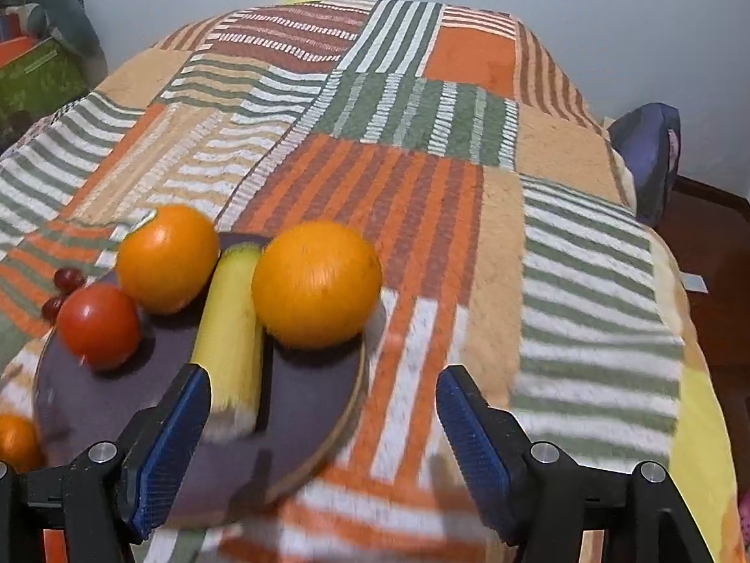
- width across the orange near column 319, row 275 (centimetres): 6.1
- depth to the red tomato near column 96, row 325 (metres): 0.190
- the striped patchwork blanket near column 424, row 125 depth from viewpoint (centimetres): 36.6
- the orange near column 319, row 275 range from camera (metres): 0.177
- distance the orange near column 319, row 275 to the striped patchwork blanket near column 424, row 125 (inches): 10.2
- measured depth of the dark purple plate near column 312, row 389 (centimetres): 19.0
